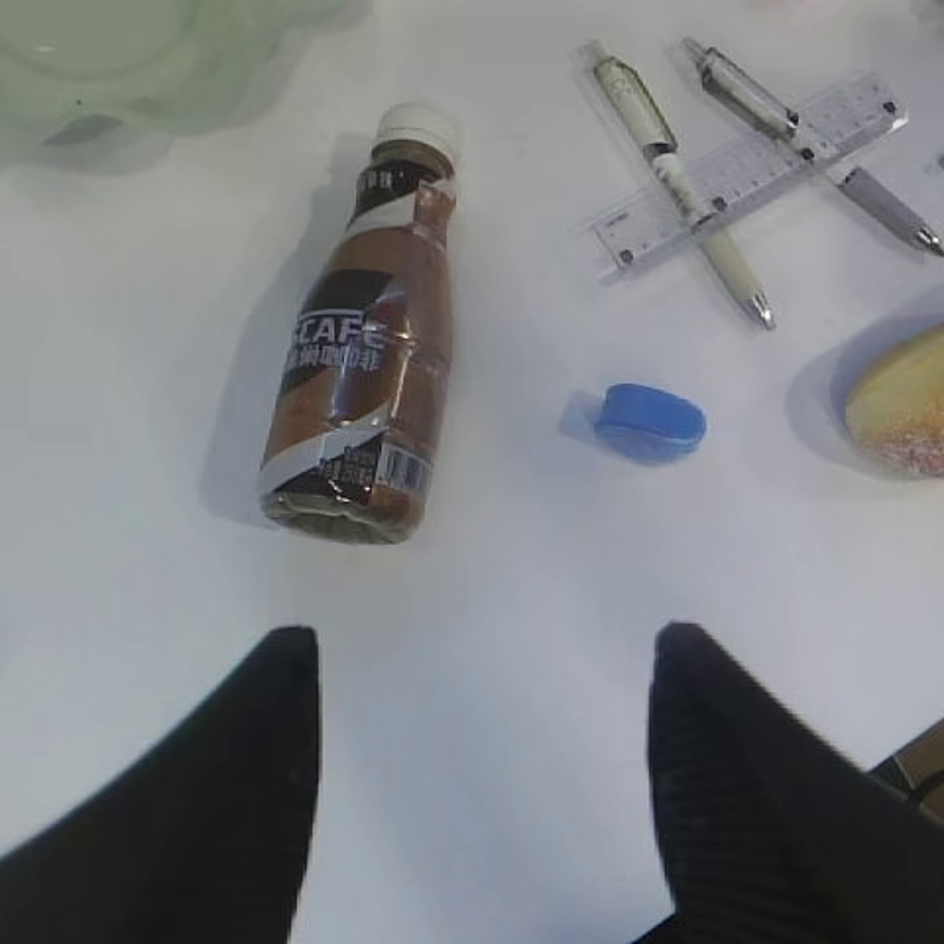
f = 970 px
Question: Measure the gap from the fingertips to the ruler seen at (746, 176).
A. 0.082 m
B. 0.355 m
C. 0.040 m
D. 0.171 m
Answer: B

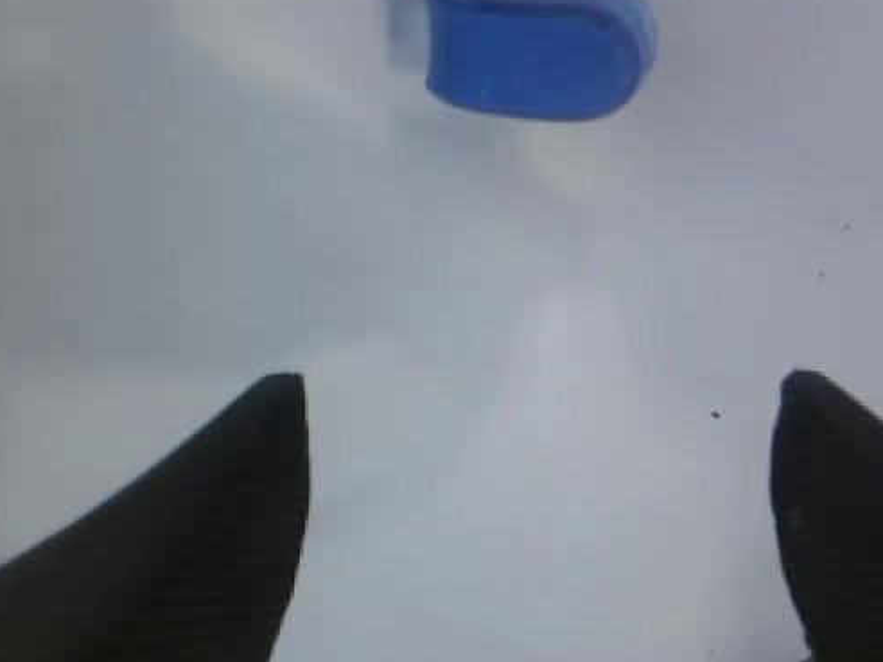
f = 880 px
Question: Measure the gap from the fingertips to the small blue pencil sharpener seen at (530, 43).
A. 0.059 m
B. 0.130 m
C. 0.285 m
Answer: A

